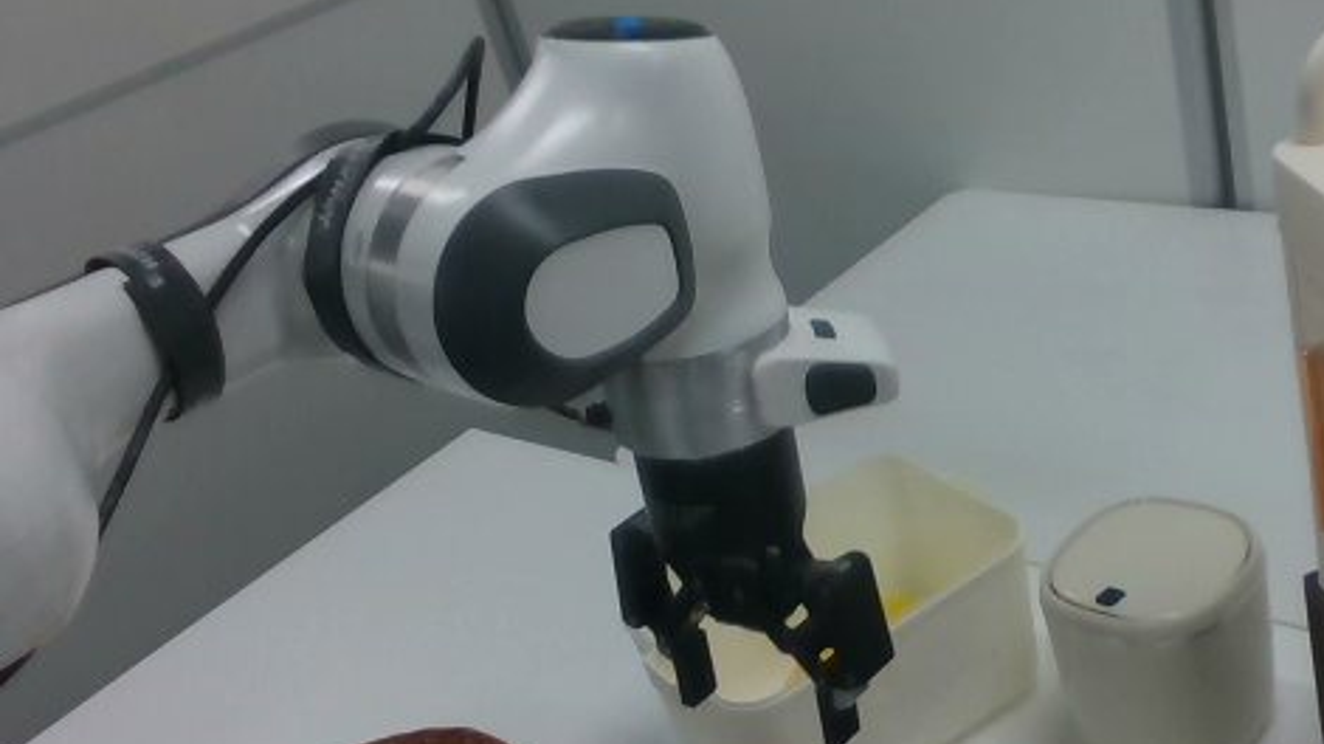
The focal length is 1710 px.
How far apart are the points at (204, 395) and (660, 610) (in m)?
0.261
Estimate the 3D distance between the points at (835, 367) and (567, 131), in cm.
15.8
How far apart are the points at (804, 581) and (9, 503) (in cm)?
35.8
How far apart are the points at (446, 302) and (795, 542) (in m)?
0.220
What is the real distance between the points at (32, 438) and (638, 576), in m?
0.353
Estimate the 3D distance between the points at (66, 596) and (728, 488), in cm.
29.0
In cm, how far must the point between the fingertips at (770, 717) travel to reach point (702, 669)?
4.6
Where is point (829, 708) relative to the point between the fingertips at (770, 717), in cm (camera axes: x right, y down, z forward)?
3.2, -1.0, -4.6
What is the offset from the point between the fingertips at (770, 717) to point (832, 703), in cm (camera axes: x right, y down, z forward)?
3.3, -1.2, -4.5
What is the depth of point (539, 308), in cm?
63.5
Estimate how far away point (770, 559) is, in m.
0.787
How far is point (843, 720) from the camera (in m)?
0.819
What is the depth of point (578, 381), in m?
0.668
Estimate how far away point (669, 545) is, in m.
0.781
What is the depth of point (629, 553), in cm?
84.2
